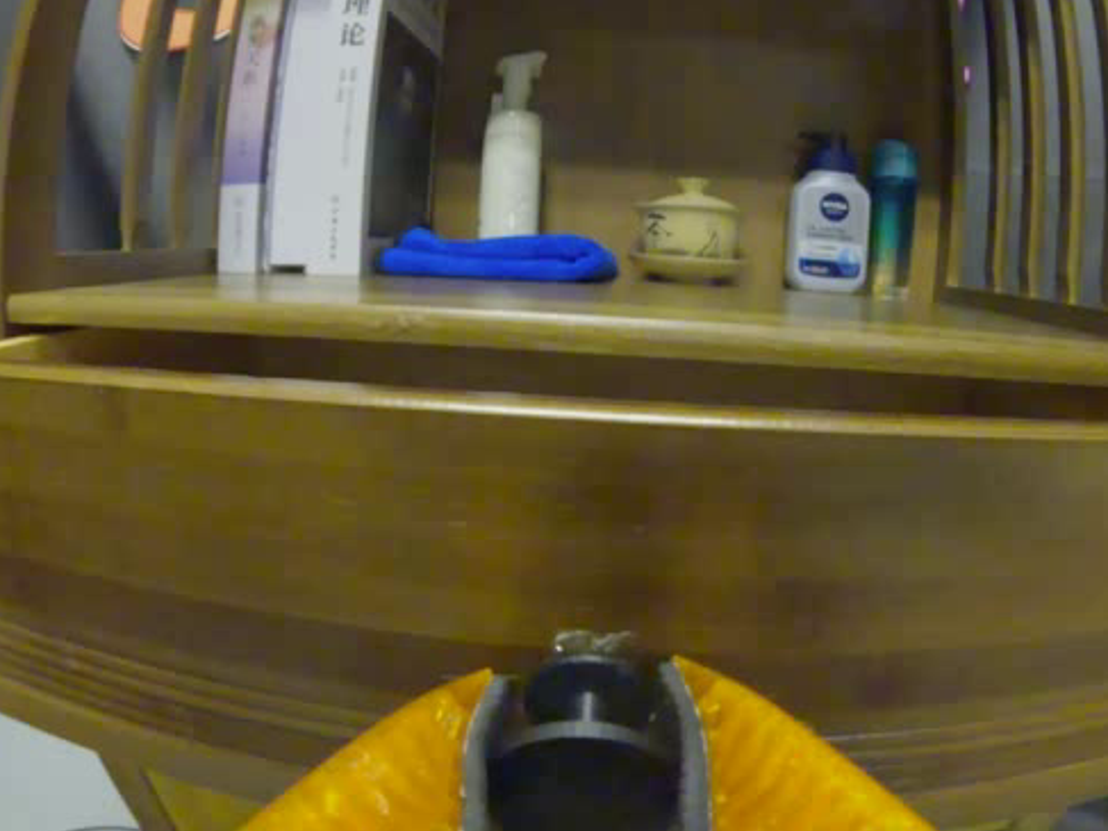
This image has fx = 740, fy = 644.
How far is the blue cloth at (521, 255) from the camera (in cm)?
44.7
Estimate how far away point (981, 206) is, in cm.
47.5
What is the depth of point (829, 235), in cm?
51.3
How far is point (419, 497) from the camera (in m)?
0.132
